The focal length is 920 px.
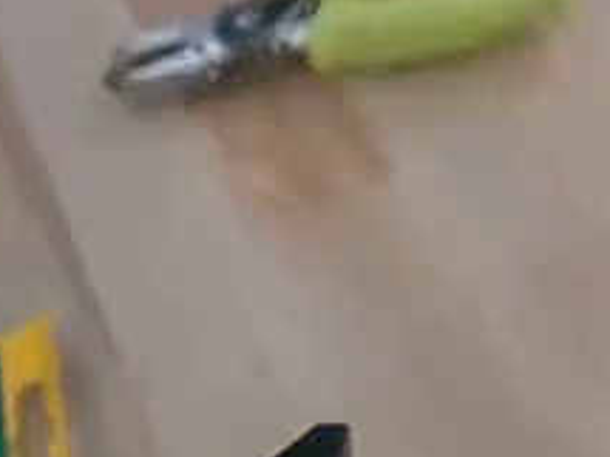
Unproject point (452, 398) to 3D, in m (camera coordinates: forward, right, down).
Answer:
(0.207, 0.034, 0.039)

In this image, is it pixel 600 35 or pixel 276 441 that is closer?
pixel 276 441

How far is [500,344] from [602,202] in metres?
0.05

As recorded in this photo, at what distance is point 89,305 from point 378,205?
0.08 metres

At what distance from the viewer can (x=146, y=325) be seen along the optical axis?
0.24 metres

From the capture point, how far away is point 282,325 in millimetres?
233

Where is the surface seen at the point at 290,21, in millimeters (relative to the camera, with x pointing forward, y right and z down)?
(279, -3, -60)

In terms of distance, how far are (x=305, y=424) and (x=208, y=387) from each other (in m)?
0.03

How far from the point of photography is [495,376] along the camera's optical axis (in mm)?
208

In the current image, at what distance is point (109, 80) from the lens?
0.29 m

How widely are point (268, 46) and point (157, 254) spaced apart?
0.07 metres

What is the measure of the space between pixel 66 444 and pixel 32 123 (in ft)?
0.41

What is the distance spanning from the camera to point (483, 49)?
271mm

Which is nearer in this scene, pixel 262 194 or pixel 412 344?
pixel 412 344

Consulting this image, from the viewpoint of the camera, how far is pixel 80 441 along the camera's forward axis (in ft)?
0.75

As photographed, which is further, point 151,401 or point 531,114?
point 531,114

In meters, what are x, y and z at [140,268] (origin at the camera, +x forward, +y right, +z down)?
(0.256, -0.043, 0.011)

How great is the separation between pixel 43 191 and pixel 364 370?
0.390 feet

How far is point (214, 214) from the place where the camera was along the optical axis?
261mm

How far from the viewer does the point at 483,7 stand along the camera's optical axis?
0.854 ft

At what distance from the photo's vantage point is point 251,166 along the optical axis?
0.27 metres
